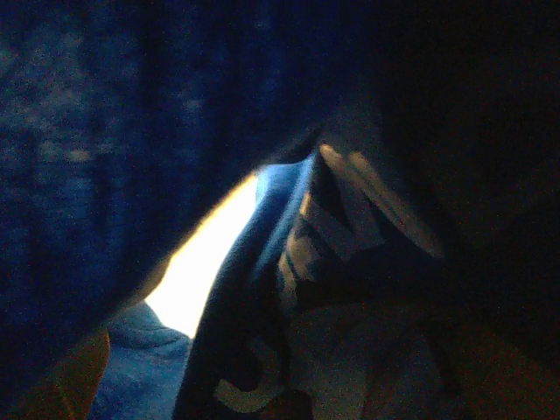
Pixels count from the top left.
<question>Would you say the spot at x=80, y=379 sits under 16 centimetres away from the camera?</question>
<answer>yes</answer>
